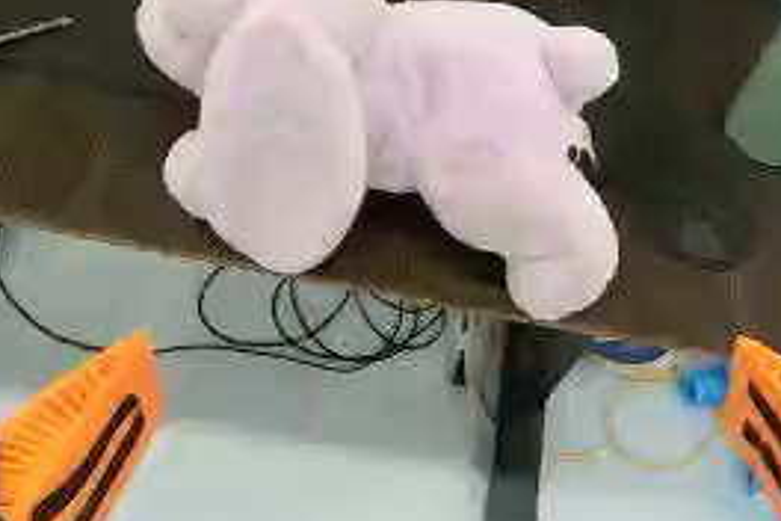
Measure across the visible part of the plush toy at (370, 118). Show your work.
True span ≈ 28.3 cm
Endpoints: (143, 1), (616, 245)
Apparent span = sqrt((616 - 143)^2 + (245 - 1)^2) = 532 px
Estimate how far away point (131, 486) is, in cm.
89.1
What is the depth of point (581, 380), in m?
1.098
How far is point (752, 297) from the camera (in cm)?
48.1
